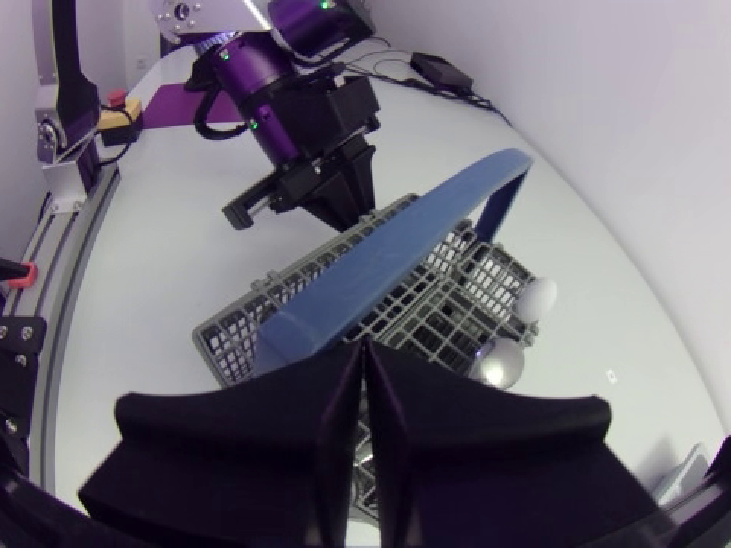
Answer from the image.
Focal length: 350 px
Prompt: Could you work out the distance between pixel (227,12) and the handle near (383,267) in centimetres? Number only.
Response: 24

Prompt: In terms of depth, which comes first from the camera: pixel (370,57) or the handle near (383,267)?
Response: handle near (383,267)

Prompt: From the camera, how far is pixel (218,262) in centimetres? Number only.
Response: 36

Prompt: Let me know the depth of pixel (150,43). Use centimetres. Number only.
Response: 178

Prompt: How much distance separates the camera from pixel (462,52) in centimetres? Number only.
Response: 98

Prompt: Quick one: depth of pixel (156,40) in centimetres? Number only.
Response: 178

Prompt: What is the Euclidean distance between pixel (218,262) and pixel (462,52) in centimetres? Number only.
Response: 109

